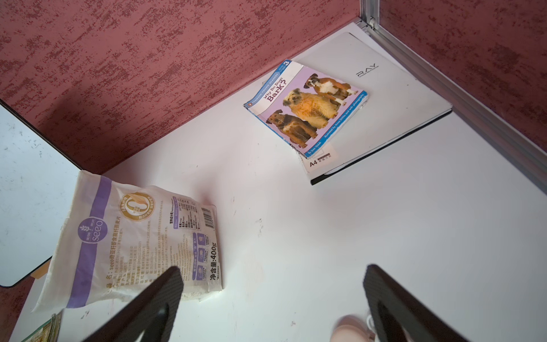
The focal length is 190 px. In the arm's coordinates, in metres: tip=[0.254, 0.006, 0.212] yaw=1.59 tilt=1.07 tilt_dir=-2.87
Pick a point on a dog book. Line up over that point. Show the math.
Dog book: pixel (304, 103)
Spot straight below the gripper: (336, 289)
Gap right in the image ≈ -0.005 m
Gap up in the image ≈ 0.301 m
Image right, in the arm's axes = (cos(yaw), sin(yaw)) = (cos(1.59), sin(1.59)) = (-0.019, 1.000)
Image up, in the arm's axes = (-sin(yaw), cos(yaw)) = (-1.000, -0.019)
Move = gap right * image right + gap up * image up = -0.005 * (-0.019, 1.000) + 0.301 * (-1.000, -0.019) = (-0.301, -0.011) m
New position = tip + move = (0.254, 0.006) + (-0.301, -0.011) = (-0.047, -0.005) m
Length of the move = sqrt((-0.301)^2 + (-0.011)^2) = 0.301 m
Lined up to begin with (within 0.02 m)? 0.301 >= 0.02, so no
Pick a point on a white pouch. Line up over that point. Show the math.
White pouch: pixel (134, 230)
Spot straight below the gripper: (336, 289)
Gap right in the image ≈ -0.232 m
Gap up in the image ≈ 0.059 m
Image right, in the arm's axes = (cos(yaw), sin(yaw)) = (cos(1.59), sin(1.59)) = (-0.019, 1.000)
Image up, in the arm's axes = (-sin(yaw), cos(yaw)) = (-1.000, -0.019)
Move = gap right * image right + gap up * image up = -0.232 * (-0.019, 1.000) + 0.059 * (-1.000, -0.019) = (-0.055, -0.233) m
New position = tip + move = (0.254, 0.006) + (-0.055, -0.233) = (0.199, -0.227) m
Length of the move = sqrt((-0.055)^2 + (-0.233)^2) = 0.239 m
Lined up to begin with (within 0.02 m)? 0.239 >= 0.02, so no
